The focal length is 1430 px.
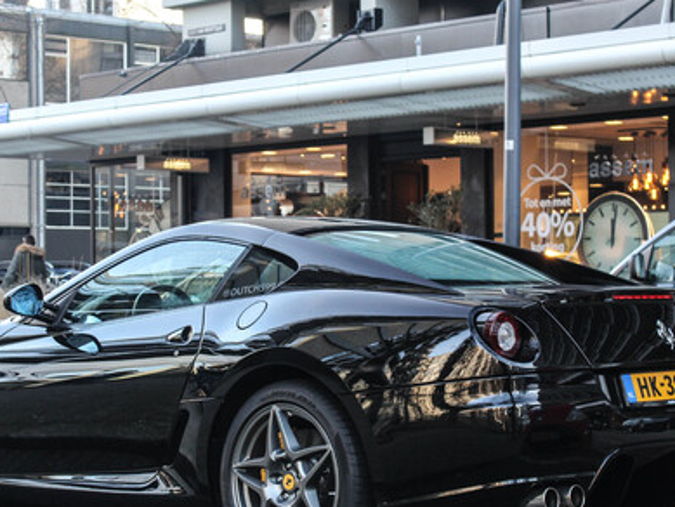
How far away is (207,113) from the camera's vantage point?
22043 millimetres

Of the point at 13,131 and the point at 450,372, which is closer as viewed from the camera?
the point at 450,372

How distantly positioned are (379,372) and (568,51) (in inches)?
515

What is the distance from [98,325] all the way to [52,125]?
1901 cm

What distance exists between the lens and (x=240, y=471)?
540 cm

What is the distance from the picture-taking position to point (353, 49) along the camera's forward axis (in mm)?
24472

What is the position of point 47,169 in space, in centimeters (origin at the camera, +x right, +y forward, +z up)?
(-1239, 6063, 360)

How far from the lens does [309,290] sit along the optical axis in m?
5.43

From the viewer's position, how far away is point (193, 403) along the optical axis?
557 centimetres

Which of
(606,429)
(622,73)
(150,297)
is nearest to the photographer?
(606,429)

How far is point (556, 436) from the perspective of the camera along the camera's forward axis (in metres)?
4.79

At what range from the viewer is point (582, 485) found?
15.8 ft

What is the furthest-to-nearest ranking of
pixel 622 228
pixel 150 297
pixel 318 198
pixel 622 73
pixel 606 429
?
pixel 318 198 → pixel 622 228 → pixel 622 73 → pixel 150 297 → pixel 606 429

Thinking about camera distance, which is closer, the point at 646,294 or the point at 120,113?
the point at 646,294

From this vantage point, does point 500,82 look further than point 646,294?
Yes

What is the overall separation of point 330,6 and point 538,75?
30.6ft

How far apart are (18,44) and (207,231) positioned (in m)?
53.3

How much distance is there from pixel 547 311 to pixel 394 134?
2001 centimetres

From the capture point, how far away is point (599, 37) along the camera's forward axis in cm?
1732

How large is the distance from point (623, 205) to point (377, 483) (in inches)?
671

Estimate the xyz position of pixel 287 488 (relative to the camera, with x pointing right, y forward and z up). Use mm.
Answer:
(-186, 5262, -868)

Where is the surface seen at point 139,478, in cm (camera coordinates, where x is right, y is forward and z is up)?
(-80, 578, -91)

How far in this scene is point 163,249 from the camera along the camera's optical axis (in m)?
6.16
